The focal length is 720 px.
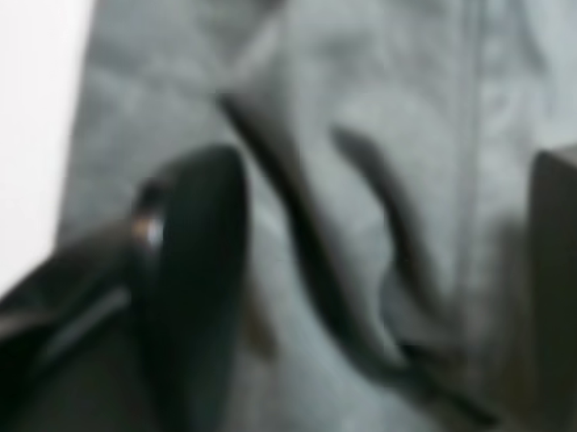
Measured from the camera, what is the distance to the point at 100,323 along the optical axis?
3.29 inches

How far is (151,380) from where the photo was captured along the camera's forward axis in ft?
0.31

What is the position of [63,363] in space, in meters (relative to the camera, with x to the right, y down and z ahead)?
(-0.023, 0.015, 0.079)

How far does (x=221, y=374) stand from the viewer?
108mm

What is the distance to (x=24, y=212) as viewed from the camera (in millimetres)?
194

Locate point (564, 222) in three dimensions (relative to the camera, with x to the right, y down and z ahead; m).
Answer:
(0.037, 0.001, 0.091)

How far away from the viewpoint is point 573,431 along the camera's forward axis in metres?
0.09

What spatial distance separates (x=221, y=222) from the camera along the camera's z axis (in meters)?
0.11

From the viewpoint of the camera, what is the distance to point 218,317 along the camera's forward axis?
10.8 cm

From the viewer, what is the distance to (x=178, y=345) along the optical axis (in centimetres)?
9.3

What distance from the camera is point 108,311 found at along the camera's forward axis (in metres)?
0.09
